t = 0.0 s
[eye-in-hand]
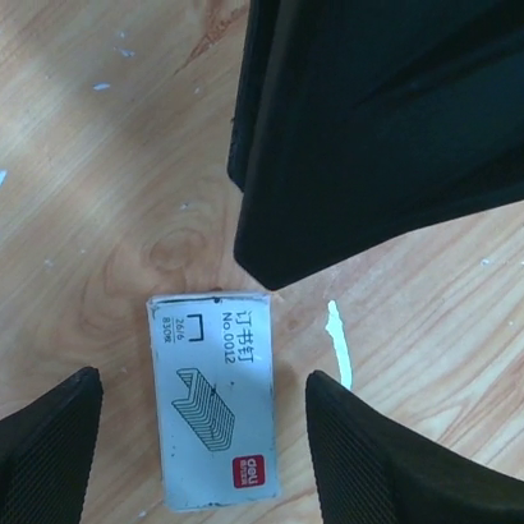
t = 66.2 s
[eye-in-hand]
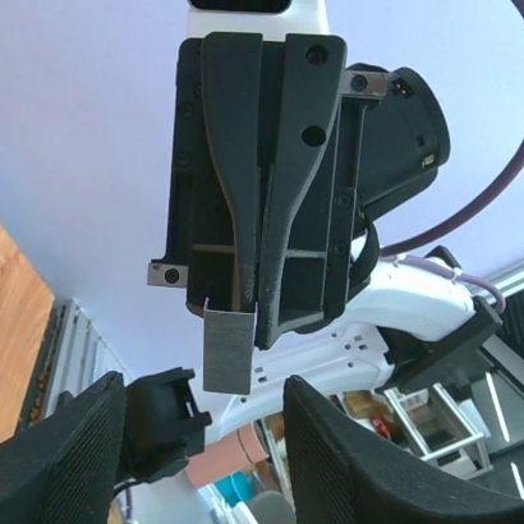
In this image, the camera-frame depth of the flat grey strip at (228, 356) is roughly 14.3 centimetres.
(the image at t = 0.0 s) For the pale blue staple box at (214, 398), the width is 3.0 centimetres.
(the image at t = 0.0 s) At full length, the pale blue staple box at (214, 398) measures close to 5.5 centimetres.
